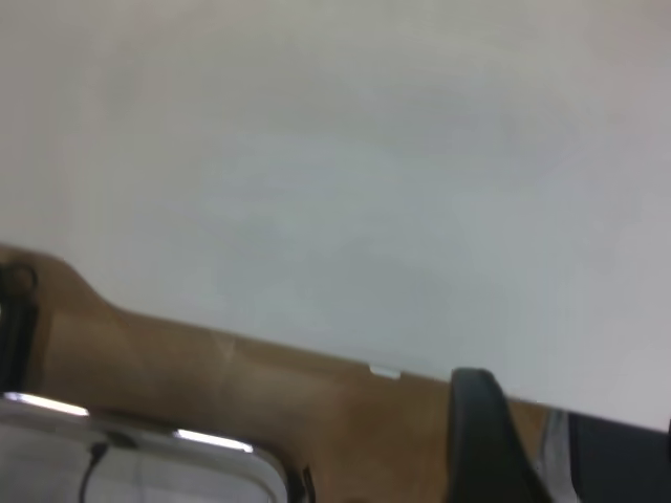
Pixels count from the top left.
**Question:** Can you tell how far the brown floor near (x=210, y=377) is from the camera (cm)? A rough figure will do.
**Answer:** I'd say 126 cm.

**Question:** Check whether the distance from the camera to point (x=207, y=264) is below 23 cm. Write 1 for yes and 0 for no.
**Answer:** 0

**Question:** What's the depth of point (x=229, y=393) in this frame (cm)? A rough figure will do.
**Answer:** About 125 cm.

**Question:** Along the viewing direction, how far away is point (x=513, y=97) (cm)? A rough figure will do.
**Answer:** Maybe 45 cm.

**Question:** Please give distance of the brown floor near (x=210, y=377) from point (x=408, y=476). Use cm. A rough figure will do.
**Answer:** The distance is about 43 cm.

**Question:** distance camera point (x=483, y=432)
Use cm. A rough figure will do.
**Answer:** I'd say 10 cm.

